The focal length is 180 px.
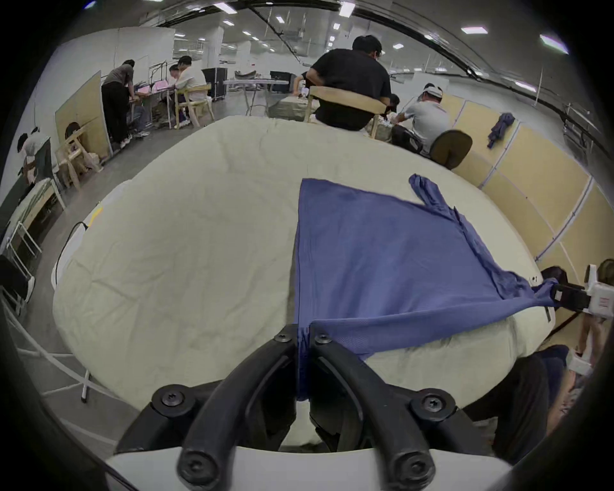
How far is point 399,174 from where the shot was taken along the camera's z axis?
1.876 ft

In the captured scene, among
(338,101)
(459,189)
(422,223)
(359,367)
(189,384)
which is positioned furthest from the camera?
(338,101)

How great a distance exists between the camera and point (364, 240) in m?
0.31

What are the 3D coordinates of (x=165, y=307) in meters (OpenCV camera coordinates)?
(-0.181, 0.078, 0.178)

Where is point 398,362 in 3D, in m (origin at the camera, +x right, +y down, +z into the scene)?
(0.115, 0.146, 0.181)

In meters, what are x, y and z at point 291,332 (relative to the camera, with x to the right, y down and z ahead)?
(-0.009, 0.049, 0.095)

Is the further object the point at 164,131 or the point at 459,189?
the point at 164,131

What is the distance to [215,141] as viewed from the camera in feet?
1.65

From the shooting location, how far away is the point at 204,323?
0.594 feet

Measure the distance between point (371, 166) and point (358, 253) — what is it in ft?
1.35

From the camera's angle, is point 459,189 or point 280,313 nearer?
point 280,313

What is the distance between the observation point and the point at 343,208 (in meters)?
0.35

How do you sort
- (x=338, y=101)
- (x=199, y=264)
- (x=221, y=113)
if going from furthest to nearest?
(x=221, y=113)
(x=338, y=101)
(x=199, y=264)

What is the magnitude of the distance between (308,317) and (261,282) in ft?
0.25

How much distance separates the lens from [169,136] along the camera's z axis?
180.1 cm

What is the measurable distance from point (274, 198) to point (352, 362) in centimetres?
32.3

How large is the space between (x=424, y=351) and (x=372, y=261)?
0.529ft

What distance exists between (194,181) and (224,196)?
0.10m

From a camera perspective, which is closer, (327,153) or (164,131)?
(327,153)

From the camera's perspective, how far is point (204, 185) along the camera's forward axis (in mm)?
336

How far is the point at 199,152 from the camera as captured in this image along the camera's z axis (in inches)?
17.16

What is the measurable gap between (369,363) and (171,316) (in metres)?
0.25

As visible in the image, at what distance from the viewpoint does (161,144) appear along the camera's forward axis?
5.286 feet
